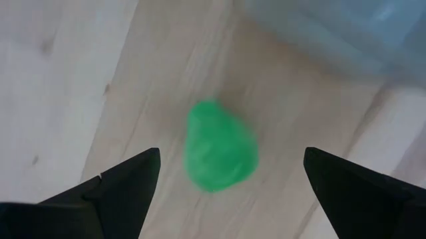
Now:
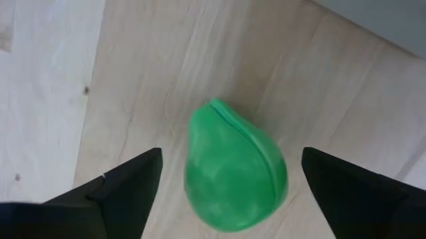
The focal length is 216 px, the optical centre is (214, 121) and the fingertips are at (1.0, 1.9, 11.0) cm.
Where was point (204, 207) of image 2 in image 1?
[199, 171]
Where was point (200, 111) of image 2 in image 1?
[194, 110]
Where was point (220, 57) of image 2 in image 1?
[211, 71]
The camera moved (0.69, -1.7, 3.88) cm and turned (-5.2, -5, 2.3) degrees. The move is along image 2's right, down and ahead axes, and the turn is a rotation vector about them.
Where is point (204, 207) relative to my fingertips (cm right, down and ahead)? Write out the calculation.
Match in image 1: (199, 171)
Lens distortion: small
Without the rotation = (199, 171) rotated by (5.2, 5, -2.3) degrees = (220, 151)
Shift in y = 151 - 207 = -56 px
Pixels from centre = 151 - 121 = 30 px
Depth = (focal length * move down - pixels from centre * move ahead) / shift = (216 * (-1.7) - 30 * 3.88) / (-56) = (-367.2 - 116.4) / (-56) = -483.6 / (-56) = 8.6 cm
Right of the camera = (x - centre x) * depth / focal length = (204 - 214) * 8.6 / 216 = -0.4 cm
Down from the camera = (y - centre y) * depth / focal length = (207 - 121) * 8.6 / 216 = 3.4 cm
Offset = (right, down, depth) - fingertips = (-0.4, 3.4, 8.6) - (1.0, 1.9, 11.0) = (-1.4, 1.5, -2.4) cm
Between the fingers? maybe
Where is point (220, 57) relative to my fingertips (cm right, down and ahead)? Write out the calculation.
Match in image 1: (211, 71)
Lens distortion: small
Without the rotation = (211, 71) rotated by (5.2, 5, -2.3) degrees = (228, 49)
Shift in x = 228 - 220 = 8 px, too small to triangulate
Depth ~ 11.4 cm
Right of the camera = (x - centre x) * depth / focal length = (220 - 214) * 11.4 / 216 = 0.3 cm
Down from the camera = (y - centre y) * depth / focal length = (57 - 121) * 11.4 / 216 = -3.4 cm
Offset = (right, down, depth) - fingertips = (0.3, -3.4, 11.4) - (1.0, 1.9, 11.0) = (-0.7, -5.3, 0.4) cm
Between the fingers? no
